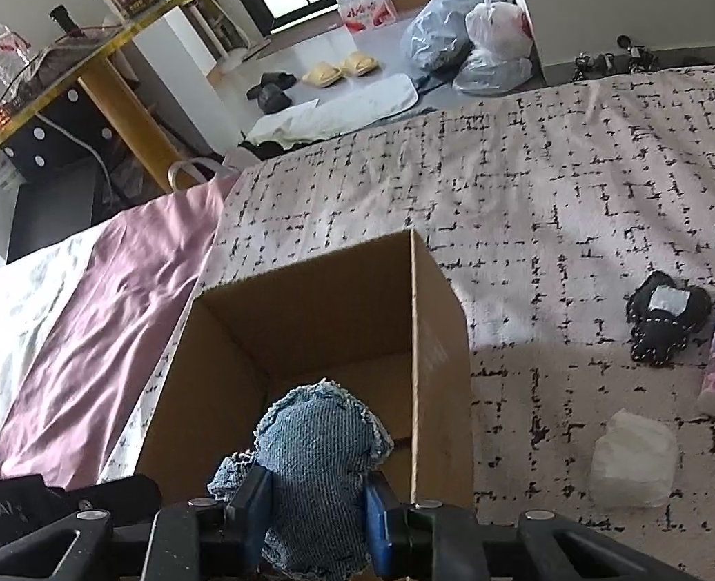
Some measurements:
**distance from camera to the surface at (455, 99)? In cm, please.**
148.1 cm

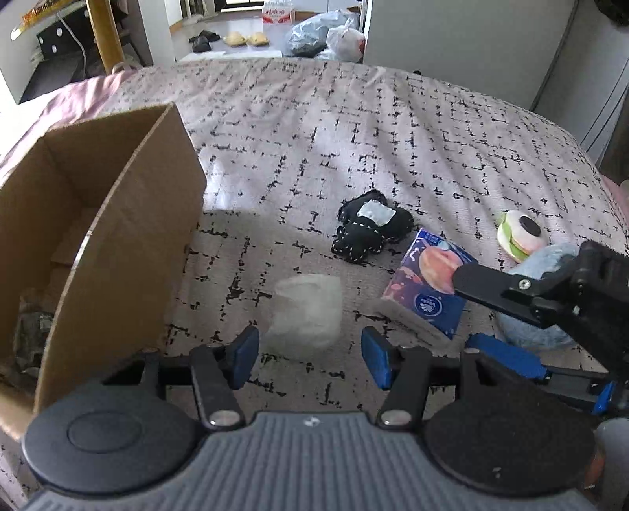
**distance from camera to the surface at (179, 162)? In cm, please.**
16.4 cm

